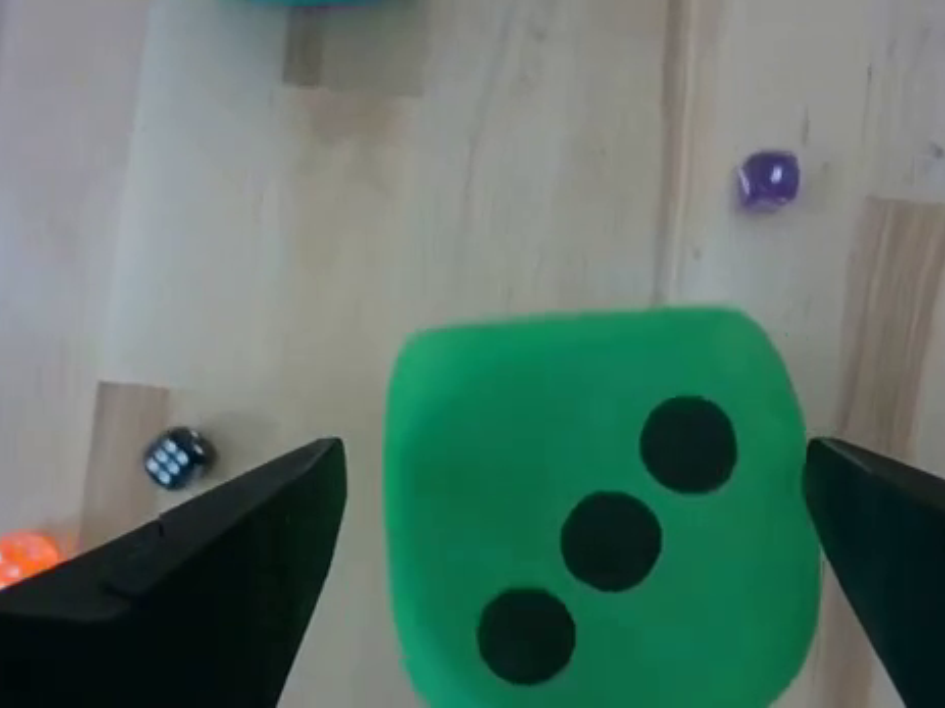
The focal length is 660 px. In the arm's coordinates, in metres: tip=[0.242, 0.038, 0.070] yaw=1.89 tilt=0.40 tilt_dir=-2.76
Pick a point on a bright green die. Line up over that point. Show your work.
Bright green die: at (605, 558)
Where the gripper would land: (578, 460)
Offset right in the picture ≈ 0.005 m
Offset up in the picture ≈ -0.016 m
Picture right, in the arm's axes = (cos(yaw), sin(yaw)) = (cos(1.89), sin(1.89)) = (-0.314, 0.949)
Picture up, in the arm's axes = (-sin(yaw), cos(yaw)) = (-0.949, -0.314)
Move = offset right × picture right + offset up × picture up = 0.005 × (-0.314, 0.949) + (-0.016) × (-0.949, -0.314) = (0.014, 0.010) m
New position = tip + move = (0.242, 0.038) + (0.014, 0.010) = (0.256, 0.048) m
Length of the move = √(0.014² + 0.010²) = 0.017 m
Lined up before moving (within 0.02 m)? 0.017 < 0.02, so yes
